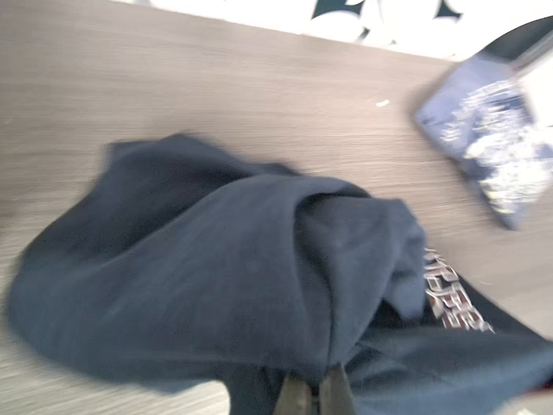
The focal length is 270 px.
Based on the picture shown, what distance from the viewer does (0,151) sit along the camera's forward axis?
28.0 cm

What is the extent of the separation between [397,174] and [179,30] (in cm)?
34.8

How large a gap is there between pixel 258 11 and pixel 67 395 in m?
0.48

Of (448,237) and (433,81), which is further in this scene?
(433,81)

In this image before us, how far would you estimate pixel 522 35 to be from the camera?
0.49 m

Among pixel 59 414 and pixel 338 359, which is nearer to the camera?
pixel 338 359

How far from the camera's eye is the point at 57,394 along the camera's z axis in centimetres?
24.0

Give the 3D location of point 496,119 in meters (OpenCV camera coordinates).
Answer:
(0.359, -0.135, 0.390)

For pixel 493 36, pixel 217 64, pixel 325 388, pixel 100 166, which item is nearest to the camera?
pixel 325 388

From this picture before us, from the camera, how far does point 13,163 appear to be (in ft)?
0.92

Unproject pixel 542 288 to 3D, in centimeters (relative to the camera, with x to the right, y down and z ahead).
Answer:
(43.9, 12.6, 38.3)

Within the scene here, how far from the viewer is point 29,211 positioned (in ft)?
0.89

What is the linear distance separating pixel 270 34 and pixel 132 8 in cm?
17.4

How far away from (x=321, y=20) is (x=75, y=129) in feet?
1.23

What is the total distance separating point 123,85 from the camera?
325 millimetres

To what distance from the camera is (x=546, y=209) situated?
0.44m

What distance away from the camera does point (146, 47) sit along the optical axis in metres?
0.34

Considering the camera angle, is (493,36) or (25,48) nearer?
(25,48)

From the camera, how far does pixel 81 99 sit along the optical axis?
31.0 centimetres

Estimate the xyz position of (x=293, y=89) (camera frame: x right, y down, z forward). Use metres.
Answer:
(0.027, -0.156, 0.378)

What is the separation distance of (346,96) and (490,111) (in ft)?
0.78

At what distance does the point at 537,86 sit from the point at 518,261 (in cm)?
41.7

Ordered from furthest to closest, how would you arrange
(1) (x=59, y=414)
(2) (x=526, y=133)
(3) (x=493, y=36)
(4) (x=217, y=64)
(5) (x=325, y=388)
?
(3) (x=493, y=36), (2) (x=526, y=133), (4) (x=217, y=64), (1) (x=59, y=414), (5) (x=325, y=388)
